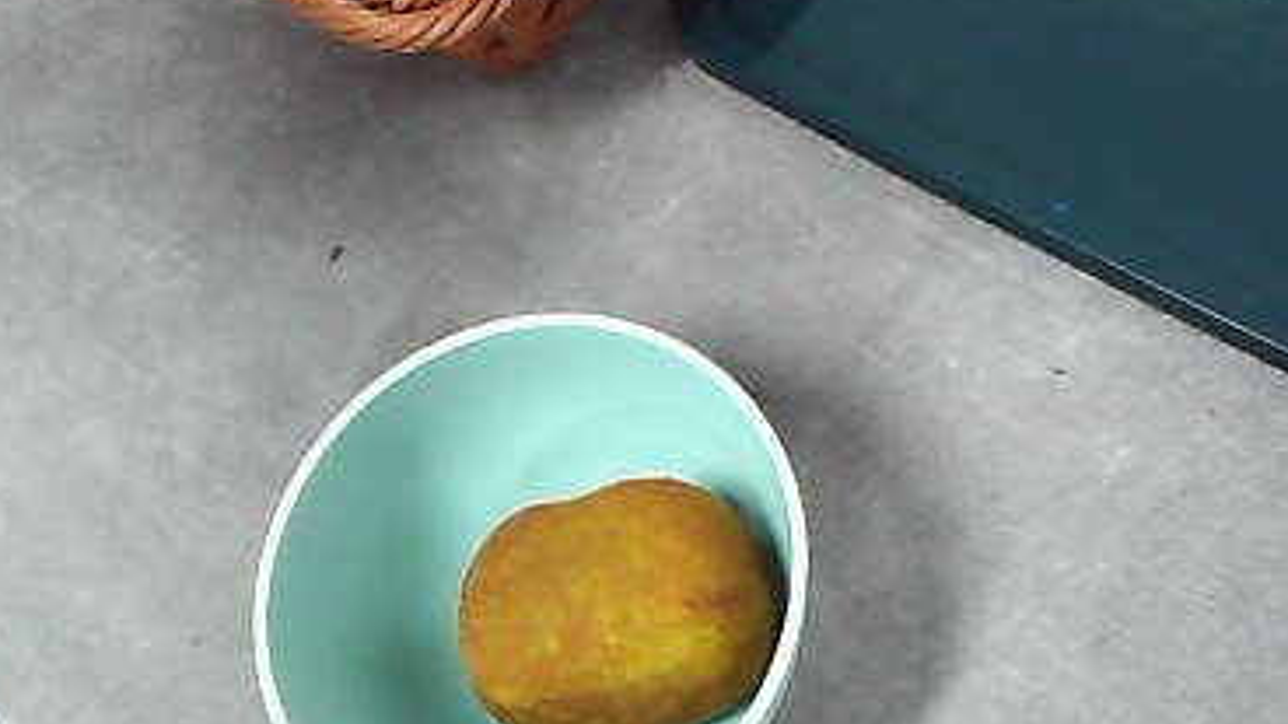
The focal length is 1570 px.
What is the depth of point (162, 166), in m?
0.46
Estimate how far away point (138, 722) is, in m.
0.40
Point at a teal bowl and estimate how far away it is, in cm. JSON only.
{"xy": [523, 410], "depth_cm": 37.1}
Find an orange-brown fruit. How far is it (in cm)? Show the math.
Location: (614, 620)
Edge pixels: (463, 659), (767, 574)
Span in pixels = √((767 - 463)² + (659 - 574)²) = 316 px
True span ≈ 6.8 cm
Depth = focal length · true span / span in pixels = 1570 · 6.8 / 316 = 33.8 cm
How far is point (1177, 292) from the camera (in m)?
0.36
